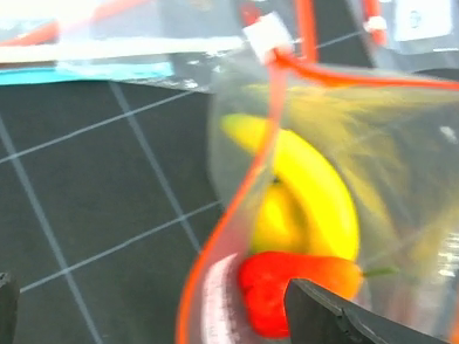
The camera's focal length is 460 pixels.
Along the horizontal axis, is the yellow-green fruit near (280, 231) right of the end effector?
Yes
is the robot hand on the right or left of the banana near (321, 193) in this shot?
Left
